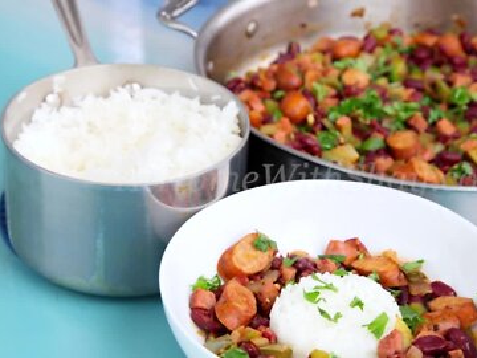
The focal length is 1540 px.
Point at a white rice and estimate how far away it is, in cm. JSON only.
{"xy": [130, 135], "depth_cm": 99.7}
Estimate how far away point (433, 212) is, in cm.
96.3
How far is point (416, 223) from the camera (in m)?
0.969
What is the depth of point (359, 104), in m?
1.139
